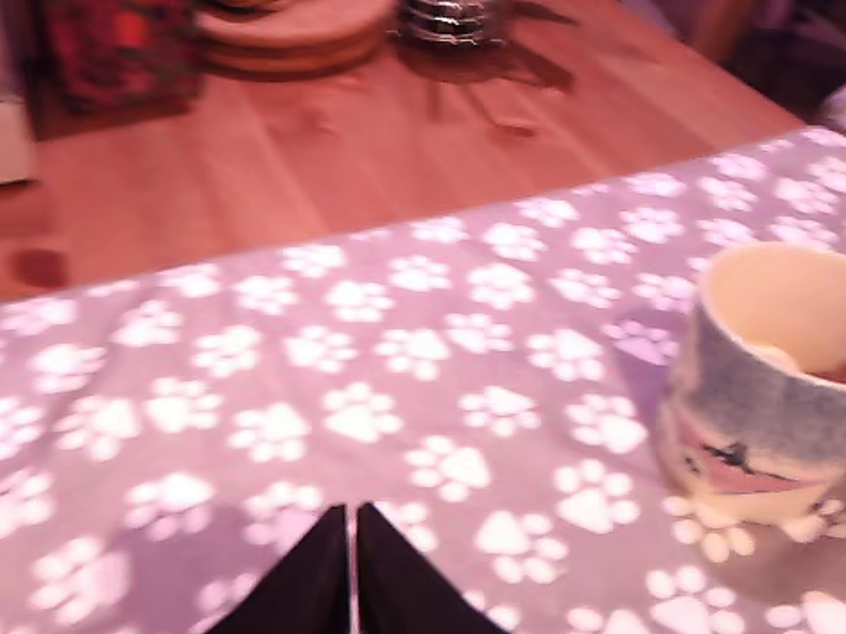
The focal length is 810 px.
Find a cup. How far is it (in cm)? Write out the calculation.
Position in the image: (755, 434)
Edges: (753, 522), (806, 247)
Size in the image = √((806 - 753)² + (522 - 247)²) = 280 px
Actual size ≈ 10.8 cm
Depth = focal length × actual size / size in the image = 810 × 10.8 / 280 = 31.2 cm
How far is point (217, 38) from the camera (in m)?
0.595
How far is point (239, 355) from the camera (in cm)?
37.4
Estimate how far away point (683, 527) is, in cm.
31.2
